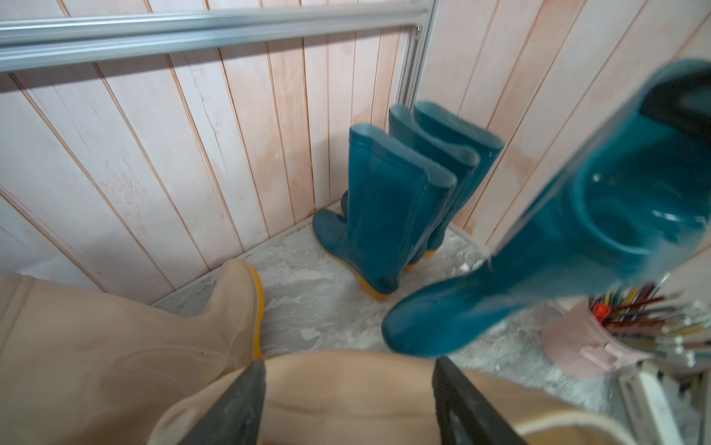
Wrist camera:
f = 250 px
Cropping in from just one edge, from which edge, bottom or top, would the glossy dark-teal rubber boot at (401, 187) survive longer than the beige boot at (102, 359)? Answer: Bottom.
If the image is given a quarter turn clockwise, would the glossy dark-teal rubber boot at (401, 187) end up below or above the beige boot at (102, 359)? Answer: Below.
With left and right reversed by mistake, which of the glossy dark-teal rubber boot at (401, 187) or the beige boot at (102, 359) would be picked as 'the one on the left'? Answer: The glossy dark-teal rubber boot.
